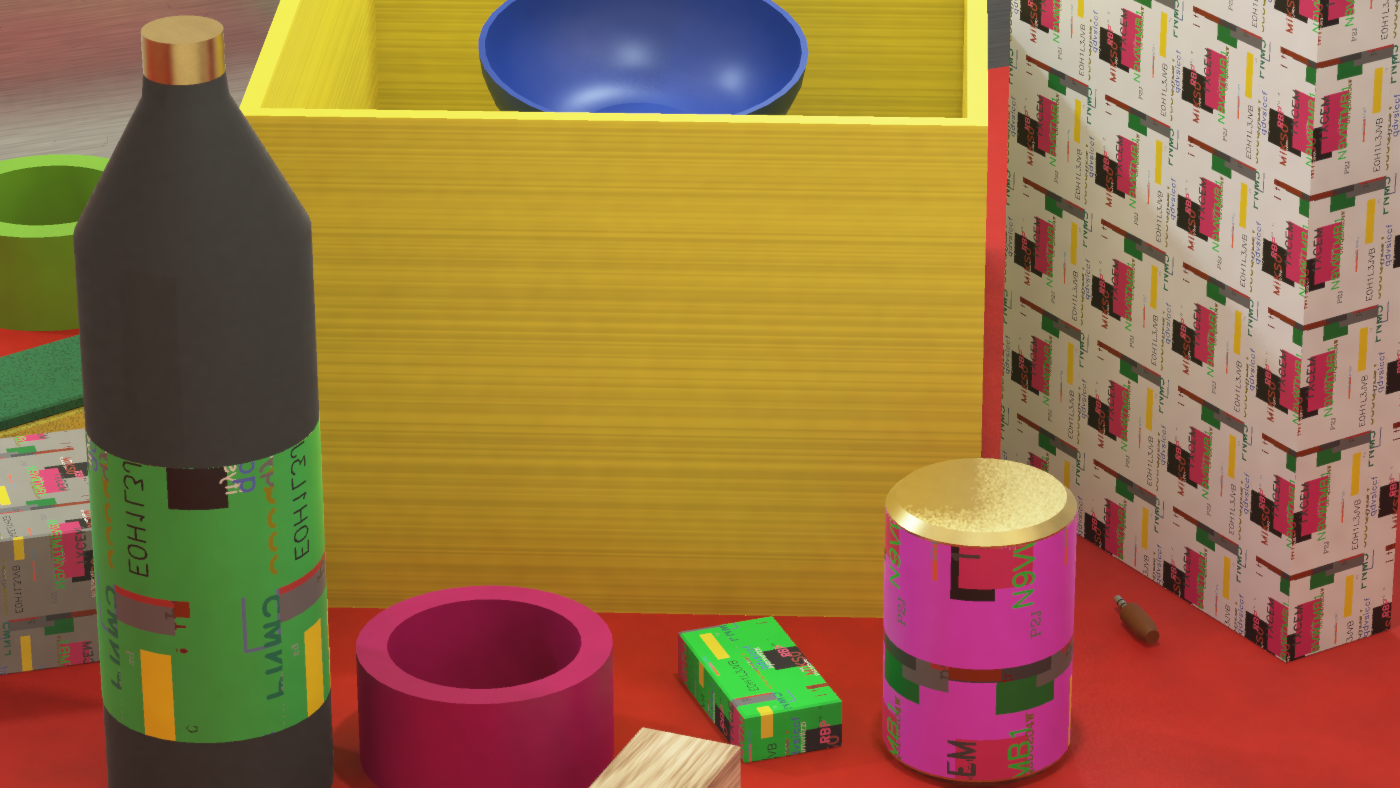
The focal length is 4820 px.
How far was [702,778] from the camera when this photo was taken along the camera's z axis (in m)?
1.81

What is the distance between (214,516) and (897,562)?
265 millimetres

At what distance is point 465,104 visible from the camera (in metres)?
2.34

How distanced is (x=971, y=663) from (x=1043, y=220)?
26.6 centimetres

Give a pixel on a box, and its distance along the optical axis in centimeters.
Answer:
(759, 689), 190.3 centimeters

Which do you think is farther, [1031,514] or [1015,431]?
[1015,431]

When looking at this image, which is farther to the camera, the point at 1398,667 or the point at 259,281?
the point at 1398,667

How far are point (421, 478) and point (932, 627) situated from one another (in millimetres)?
255

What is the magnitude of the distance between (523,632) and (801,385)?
15.5cm

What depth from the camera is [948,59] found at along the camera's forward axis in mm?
2317

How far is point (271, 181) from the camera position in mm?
1768

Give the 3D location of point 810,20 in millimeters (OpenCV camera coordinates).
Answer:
(53, -179, 2313)

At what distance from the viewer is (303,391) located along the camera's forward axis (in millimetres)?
1793

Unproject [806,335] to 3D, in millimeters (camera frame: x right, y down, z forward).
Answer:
(43, -24, 1953)

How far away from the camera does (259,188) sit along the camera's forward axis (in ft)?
5.78

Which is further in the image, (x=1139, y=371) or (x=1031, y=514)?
(x=1139, y=371)

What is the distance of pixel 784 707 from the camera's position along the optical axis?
6.197ft

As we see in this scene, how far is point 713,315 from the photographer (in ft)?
6.40

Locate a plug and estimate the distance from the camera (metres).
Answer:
(1137, 621), 1.982 metres
